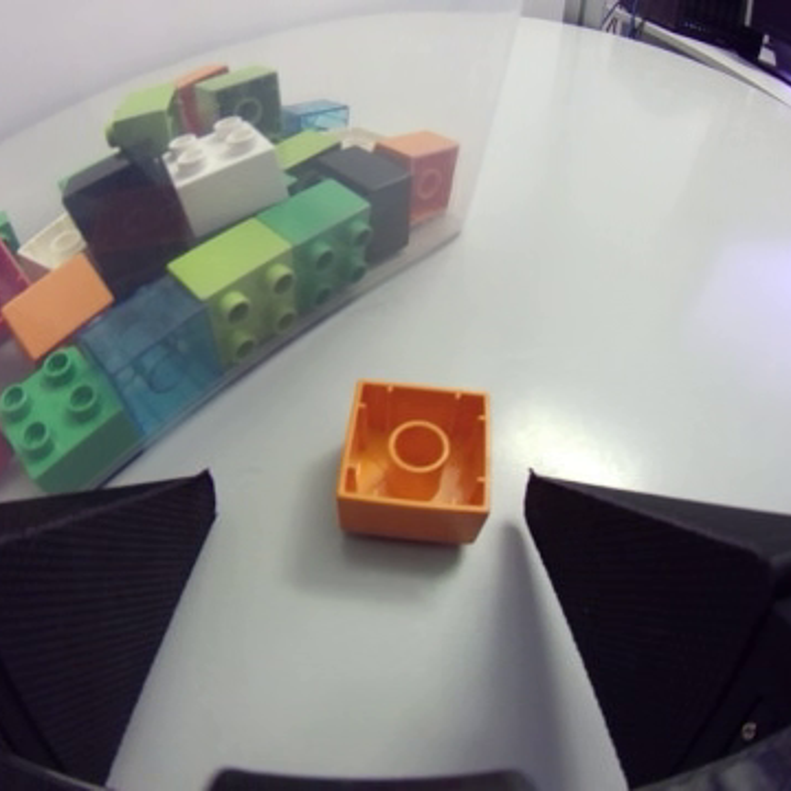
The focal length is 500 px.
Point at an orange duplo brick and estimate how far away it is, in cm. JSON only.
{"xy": [416, 471], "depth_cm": 10.2}
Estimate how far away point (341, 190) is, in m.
0.128
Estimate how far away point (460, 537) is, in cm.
10.4
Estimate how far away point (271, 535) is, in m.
0.115
